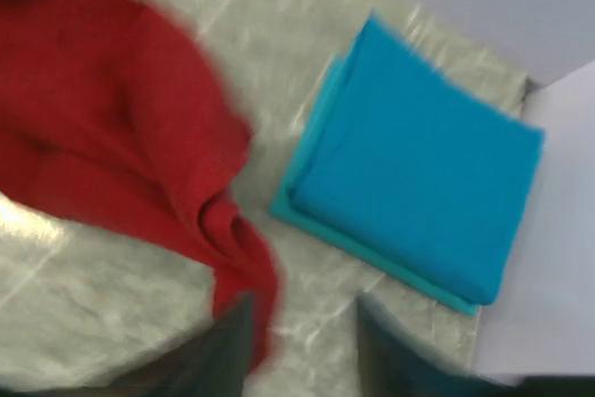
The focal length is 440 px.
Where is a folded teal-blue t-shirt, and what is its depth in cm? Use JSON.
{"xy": [422, 170], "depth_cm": 42.6}
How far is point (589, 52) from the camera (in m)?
0.485
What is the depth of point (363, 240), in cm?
40.3
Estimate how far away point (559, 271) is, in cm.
43.9
